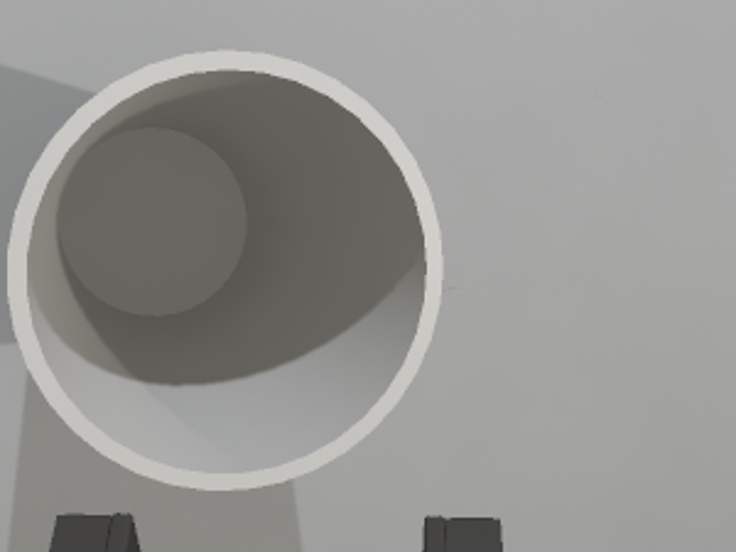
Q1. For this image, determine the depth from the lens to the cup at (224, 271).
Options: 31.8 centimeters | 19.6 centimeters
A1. 31.8 centimeters

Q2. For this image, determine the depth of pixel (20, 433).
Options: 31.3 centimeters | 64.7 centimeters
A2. 31.3 centimeters

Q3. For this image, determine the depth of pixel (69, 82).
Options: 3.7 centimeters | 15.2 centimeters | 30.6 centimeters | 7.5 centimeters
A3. 30.6 centimeters

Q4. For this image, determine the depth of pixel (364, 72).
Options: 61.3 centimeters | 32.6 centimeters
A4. 32.6 centimeters

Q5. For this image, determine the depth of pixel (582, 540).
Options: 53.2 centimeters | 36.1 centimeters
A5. 36.1 centimeters

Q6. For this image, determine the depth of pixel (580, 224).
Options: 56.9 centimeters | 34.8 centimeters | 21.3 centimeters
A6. 34.8 centimeters

